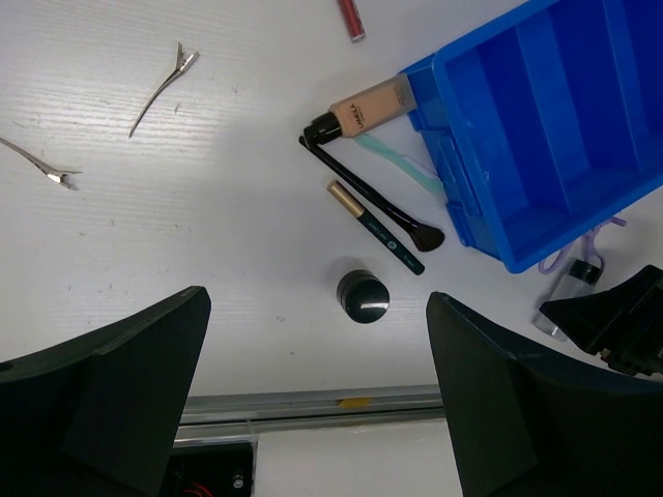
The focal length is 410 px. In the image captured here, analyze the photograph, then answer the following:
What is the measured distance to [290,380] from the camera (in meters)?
0.423

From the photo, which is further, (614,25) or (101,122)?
(614,25)

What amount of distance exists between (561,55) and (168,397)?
45.7 cm

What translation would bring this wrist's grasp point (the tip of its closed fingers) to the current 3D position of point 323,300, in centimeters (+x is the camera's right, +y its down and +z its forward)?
(-0.2, 3.2, 25.8)

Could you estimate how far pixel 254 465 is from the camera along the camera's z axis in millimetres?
430

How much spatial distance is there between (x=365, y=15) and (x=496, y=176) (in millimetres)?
200

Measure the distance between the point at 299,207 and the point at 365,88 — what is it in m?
0.122

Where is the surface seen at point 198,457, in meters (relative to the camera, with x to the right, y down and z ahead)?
(-0.137, 0.210, 0.414)

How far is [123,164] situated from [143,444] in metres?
0.288

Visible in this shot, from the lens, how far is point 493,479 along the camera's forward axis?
8.9cm

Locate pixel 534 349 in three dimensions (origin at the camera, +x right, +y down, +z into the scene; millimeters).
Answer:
(45, 22, 90)

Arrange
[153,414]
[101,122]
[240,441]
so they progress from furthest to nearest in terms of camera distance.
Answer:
[240,441], [101,122], [153,414]

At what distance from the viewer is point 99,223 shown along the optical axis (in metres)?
0.339

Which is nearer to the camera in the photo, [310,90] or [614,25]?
[310,90]

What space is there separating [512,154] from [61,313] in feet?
1.472

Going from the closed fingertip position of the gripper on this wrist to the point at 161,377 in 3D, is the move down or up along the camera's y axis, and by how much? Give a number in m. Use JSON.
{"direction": "down", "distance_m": 0.018}

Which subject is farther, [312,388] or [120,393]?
[312,388]

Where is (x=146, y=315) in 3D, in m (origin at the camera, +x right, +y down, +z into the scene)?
(-0.051, 0.018, 0.113)

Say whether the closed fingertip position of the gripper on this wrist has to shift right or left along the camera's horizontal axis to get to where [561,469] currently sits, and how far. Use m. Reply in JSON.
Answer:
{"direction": "right", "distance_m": 0.043}

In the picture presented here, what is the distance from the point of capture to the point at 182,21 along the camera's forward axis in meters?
0.317

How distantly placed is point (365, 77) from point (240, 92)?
110mm

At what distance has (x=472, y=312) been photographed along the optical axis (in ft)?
0.387

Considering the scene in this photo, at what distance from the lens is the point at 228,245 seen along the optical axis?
0.370m

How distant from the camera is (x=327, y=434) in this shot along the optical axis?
44.1cm

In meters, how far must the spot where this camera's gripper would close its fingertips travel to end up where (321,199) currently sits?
0.240

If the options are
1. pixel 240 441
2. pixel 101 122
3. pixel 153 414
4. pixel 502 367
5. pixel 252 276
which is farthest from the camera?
pixel 240 441

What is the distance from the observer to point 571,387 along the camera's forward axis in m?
0.062
